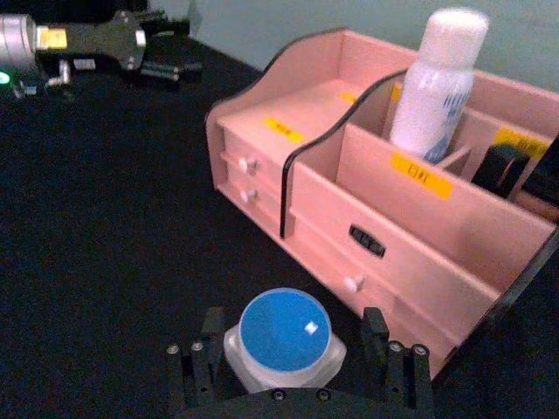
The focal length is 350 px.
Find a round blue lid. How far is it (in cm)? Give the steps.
Pixel: (286, 339)
Endpoints: (255, 299), (315, 359)
Size in the image = √((315 − 255)² + (359 − 299)²) = 85 px
Actual size ≈ 5.1 cm
Distance = focal length × actual size / size in the image = 350 × 5.1 / 85 = 21.0 cm
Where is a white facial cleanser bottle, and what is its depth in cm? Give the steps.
Pixel: (434, 83)
Endpoints: (408, 69), (469, 93)
Size in the image = √((469 − 408)² + (93 − 69)²) = 66 px
Actual size ≈ 4.2 cm
Distance = focal length × actual size / size in the image = 350 × 4.2 / 66 = 22.3 cm
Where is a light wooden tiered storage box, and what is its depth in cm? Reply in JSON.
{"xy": [419, 230], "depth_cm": 26.8}
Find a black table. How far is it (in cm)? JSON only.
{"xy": [106, 227], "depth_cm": 33.6}
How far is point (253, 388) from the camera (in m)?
0.209
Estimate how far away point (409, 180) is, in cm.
25.6
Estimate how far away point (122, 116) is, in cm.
49.9
